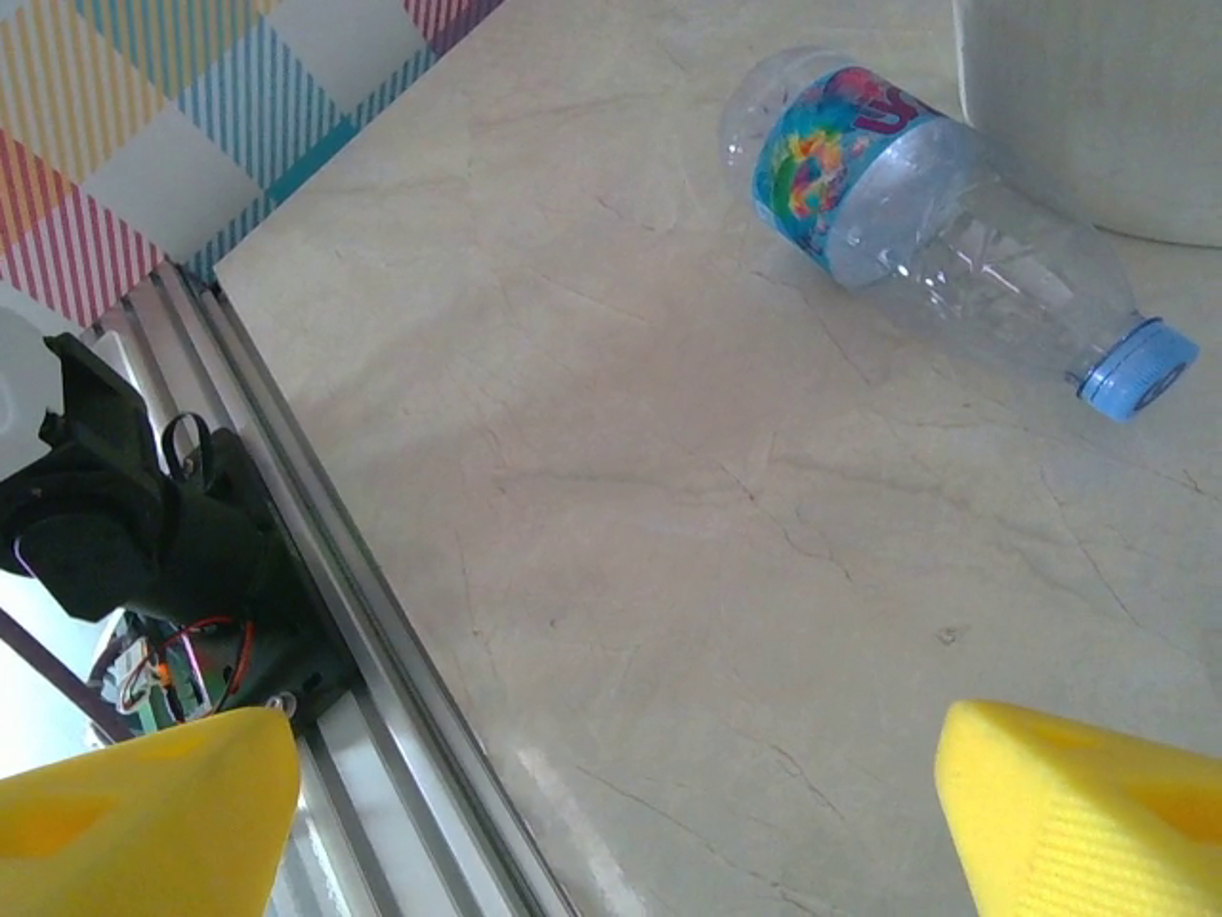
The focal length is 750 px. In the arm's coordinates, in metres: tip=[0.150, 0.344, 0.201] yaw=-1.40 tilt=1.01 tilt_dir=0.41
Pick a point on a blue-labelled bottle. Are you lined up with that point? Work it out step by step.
Blue-labelled bottle: at (909, 209)
Spot straight below the gripper: (817, 825)
Offset right in the image: about 0.068 m
Offset up in the image: about 0.189 m
Image right, in the arm's axes = (cos(yaw), sin(yaw)) = (cos(-1.40), sin(-1.40)) = (0.170, -0.985)
Image up, in the arm's axes = (-sin(yaw), cos(yaw)) = (0.985, 0.170)
Move = offset right * image right + offset up * image up = 0.068 * (0.170, -0.985) + 0.189 * (0.985, 0.170) = (0.198, -0.035) m
Goal = tip + move = (0.150, 0.344) + (0.198, -0.035) = (0.348, 0.309) m
Length of the move = sqrt(0.198^2 + (-0.035)^2) = 0.201 m
Lined up (within 0.02 m)? 0.201 >= 0.02, so no
